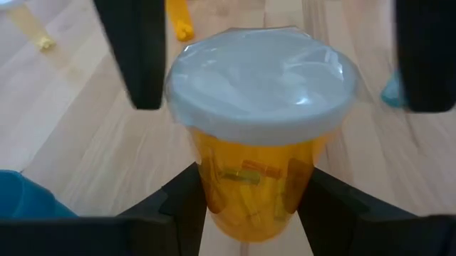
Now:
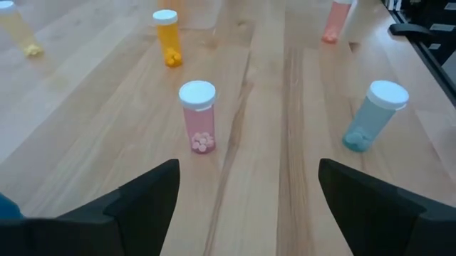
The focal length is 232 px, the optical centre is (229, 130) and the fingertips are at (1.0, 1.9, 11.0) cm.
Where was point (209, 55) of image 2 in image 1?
[222, 23]
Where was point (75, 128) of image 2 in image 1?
[95, 118]
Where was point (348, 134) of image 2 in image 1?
[387, 89]
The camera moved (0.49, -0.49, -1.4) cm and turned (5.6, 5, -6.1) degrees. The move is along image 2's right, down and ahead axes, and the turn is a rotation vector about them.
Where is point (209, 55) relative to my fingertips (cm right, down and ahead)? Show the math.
Same point in image 1: (222, 23)
Lens distortion: small
Corrected for the turn = (222, 23) rotated by (-5.6, -5, 6.1) degrees = (212, 48)
Shift in y = 48 - 55 = -7 px, too small to triangulate
Depth ≈ 30.8 cm
Right of the camera = (x - centre x) · depth / focal length = (209 - 229) · 30.8 / 232 = -2.7 cm
Down from the camera = (y - centre y) · depth / focal length = (55 - 130) · 30.8 / 232 = -10.0 cm
From the fingertips = (right, down, depth) - fingertips = (-2.7, -10.0, 30.8) - (1.0, 1.9, 11.0) = (-3.7, -11.9, 19.8) cm
If I closed now, would that point be between the fingertips? no
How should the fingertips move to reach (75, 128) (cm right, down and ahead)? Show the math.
Same point in image 1: (95, 118)
Lens distortion: small
Corrected for the turn = (95, 118) rotated by (-5.6, -5, 6.1) degrees = (68, 125)
Shift in x = 68 - 75 = -7 px, too small to triangulate
Depth ≈ 22.2 cm
Right of the camera ≈ -15.0 cm
Down from the camera ≈ -0.2 cm
From the fingertips = (right, down, depth) - fingertips = (-15.0, -0.2, 22.2) - (1.0, 1.9, 11.0) = (-16.0, -2.1, 11.2) cm
If I closed now, would that point be between the fingertips? no
